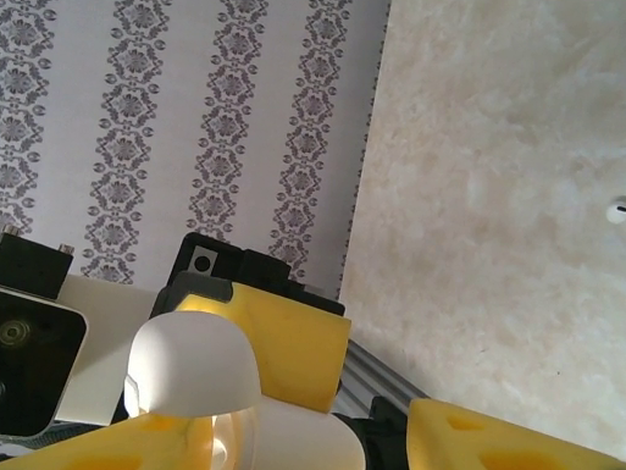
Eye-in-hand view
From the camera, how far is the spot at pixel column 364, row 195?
Close to 721 millimeters.
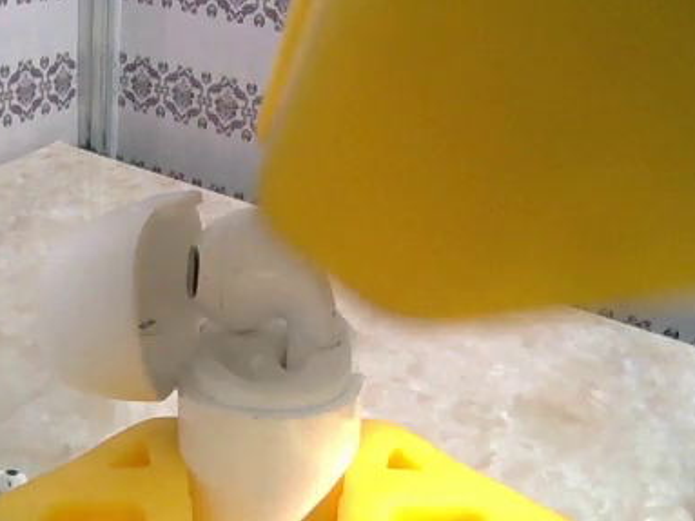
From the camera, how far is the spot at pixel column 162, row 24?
Close to 795 millimeters.
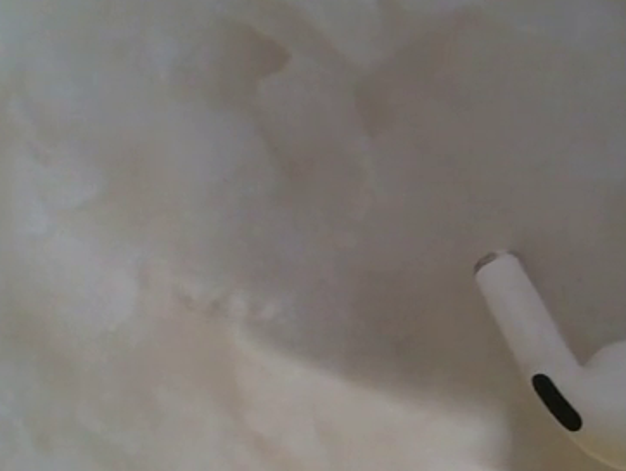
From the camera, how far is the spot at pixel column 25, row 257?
Close to 153 millimeters.
